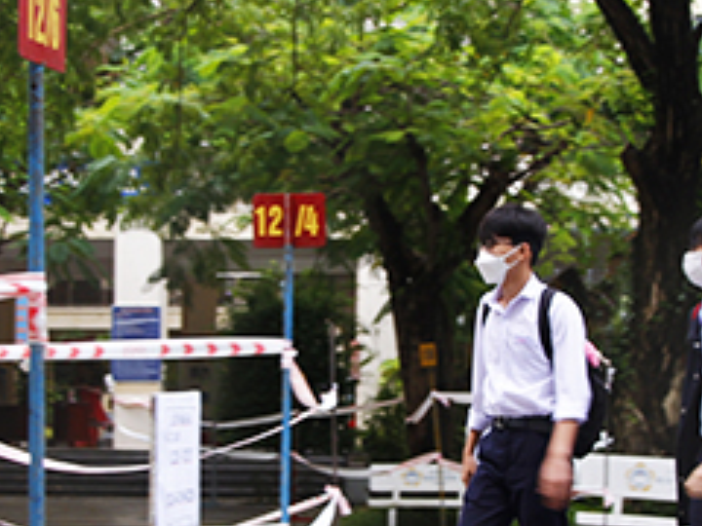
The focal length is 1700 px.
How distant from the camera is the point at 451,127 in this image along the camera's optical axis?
635 inches

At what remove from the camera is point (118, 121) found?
17626 mm

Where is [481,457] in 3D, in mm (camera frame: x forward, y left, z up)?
(6690, -515, -772)

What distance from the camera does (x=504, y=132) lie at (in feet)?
54.3

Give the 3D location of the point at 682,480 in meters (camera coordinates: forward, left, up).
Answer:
(6.53, -1.30, -0.85)

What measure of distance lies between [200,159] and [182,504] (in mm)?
13946

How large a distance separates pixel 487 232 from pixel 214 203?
13.1m

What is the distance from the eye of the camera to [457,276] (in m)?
21.4

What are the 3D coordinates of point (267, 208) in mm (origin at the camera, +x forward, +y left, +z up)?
(7994, 382, 249)

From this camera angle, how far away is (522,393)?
260 inches

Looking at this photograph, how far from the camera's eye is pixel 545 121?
1669 cm

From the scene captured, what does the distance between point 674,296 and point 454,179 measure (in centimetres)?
517

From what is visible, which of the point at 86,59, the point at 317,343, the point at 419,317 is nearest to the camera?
the point at 86,59

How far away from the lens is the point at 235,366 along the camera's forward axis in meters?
27.5

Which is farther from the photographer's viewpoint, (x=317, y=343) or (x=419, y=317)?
(x=317, y=343)

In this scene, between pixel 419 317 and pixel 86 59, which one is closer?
pixel 86 59

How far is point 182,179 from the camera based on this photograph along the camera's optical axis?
63.1 ft

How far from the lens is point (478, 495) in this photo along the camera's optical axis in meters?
6.66

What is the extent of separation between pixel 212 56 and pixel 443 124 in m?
2.44

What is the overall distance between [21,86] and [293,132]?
118 inches

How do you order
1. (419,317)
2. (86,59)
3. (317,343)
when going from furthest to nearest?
(317,343)
(419,317)
(86,59)

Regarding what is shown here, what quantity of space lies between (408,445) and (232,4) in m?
7.09
